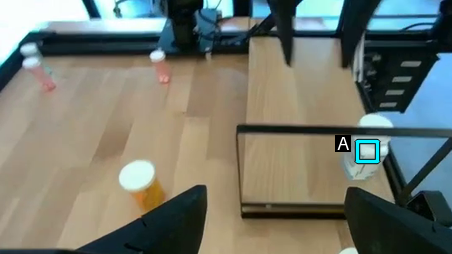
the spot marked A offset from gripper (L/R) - right: 12.7cm
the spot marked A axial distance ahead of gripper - 20.9cm
